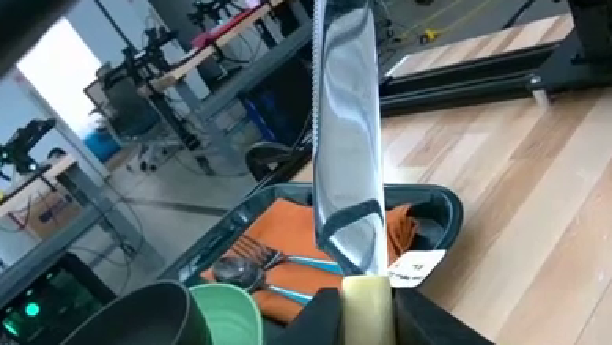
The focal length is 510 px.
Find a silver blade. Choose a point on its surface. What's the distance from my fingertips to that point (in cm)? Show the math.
Where the fingertips would meet: at (374, 314), depth ≈ 11.0 cm
Silver blade: at (350, 222), depth ≈ 11.3 cm
Ahead = object depth − fingertip depth = 11.3 − 11.0 = 0.3 cm
Right of the fingertips ≈ -0.5 cm
Down from the fingertips ≈ -2.0 cm
Total distance = √(ahead² + right² + down²) = √(0.3² + (-0.5)² + (-2.0)²) = 2.1 cm
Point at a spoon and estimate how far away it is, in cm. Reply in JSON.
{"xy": [235, 270], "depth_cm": 49.3}
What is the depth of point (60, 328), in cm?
270.9
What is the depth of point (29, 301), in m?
2.617
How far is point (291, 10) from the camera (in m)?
3.776
